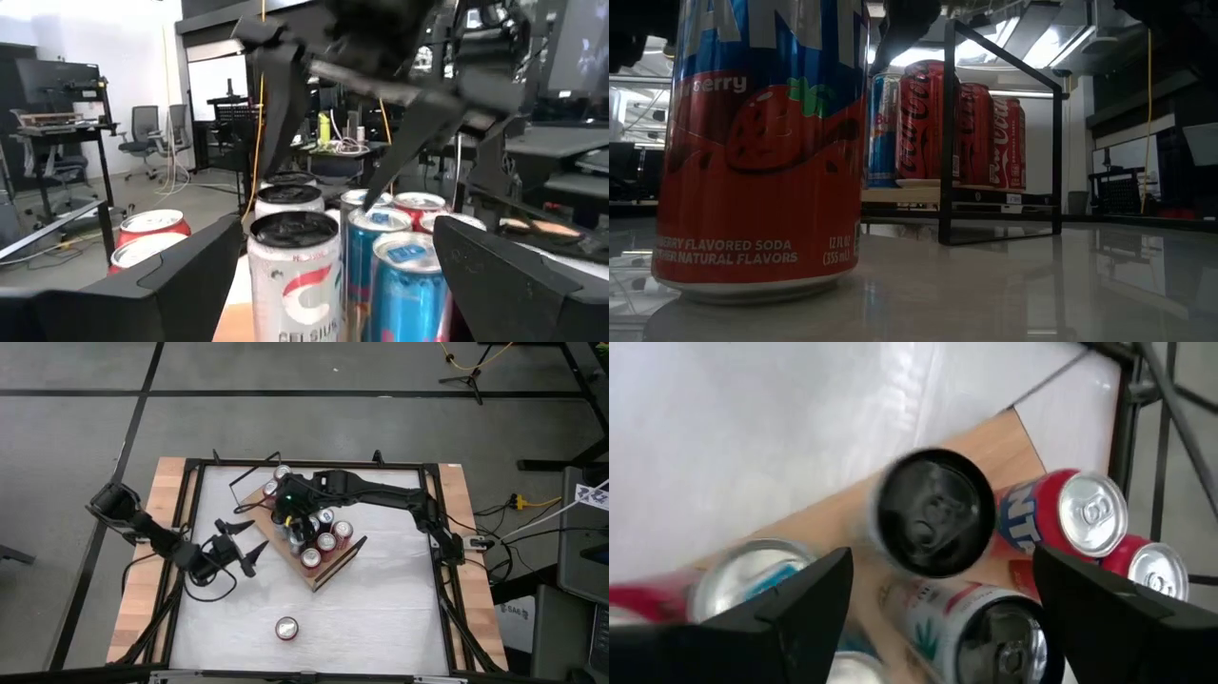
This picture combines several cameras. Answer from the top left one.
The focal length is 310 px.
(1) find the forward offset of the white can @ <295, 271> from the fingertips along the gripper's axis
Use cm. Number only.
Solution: 4
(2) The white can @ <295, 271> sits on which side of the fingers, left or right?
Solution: left
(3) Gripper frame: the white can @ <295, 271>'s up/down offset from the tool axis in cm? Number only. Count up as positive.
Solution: -5
